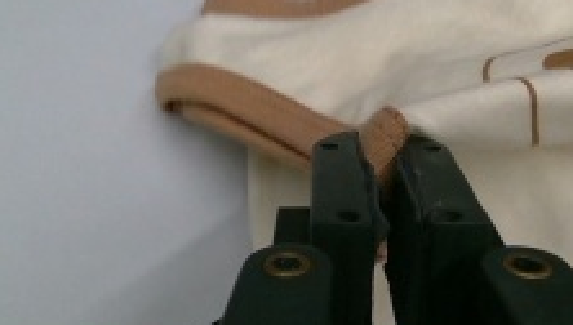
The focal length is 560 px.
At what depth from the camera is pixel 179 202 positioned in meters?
0.165

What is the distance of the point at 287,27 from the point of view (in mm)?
190

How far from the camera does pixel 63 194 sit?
162 millimetres

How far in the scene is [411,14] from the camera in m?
0.178

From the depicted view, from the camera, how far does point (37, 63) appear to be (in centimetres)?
18.6

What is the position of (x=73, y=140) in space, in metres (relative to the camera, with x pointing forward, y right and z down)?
(0.172, -0.062, -0.006)

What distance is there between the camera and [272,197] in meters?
0.166

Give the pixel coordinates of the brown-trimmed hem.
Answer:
(383,137)

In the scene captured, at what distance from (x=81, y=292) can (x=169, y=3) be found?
0.108 m

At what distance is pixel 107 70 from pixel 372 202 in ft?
0.414

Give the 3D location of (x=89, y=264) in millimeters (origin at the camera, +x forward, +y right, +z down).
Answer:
(153, -52, 27)

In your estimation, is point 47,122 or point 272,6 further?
point 272,6

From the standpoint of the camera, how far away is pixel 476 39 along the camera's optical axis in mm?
168

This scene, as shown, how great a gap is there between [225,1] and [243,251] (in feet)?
0.307

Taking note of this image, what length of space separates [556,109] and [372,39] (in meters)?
0.062

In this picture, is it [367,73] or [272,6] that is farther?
[272,6]

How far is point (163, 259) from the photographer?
0.156m
